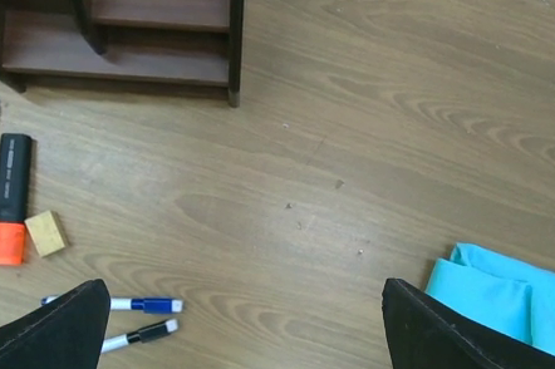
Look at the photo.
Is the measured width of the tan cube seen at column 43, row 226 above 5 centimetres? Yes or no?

No

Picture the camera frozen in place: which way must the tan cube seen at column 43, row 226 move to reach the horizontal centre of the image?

Right

